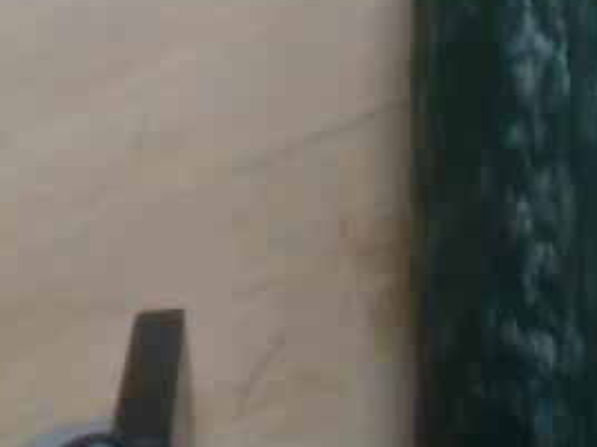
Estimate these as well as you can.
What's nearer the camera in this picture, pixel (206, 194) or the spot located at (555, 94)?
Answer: the spot located at (555, 94)
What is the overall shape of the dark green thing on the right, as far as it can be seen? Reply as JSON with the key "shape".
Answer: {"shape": "long vertical strip"}
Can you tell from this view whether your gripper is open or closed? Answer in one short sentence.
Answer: No, too little of the gripper is in view to tell whether it is open or closed.
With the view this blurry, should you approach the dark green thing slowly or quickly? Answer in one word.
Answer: Slowly
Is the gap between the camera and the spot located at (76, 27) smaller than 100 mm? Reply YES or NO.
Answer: NO
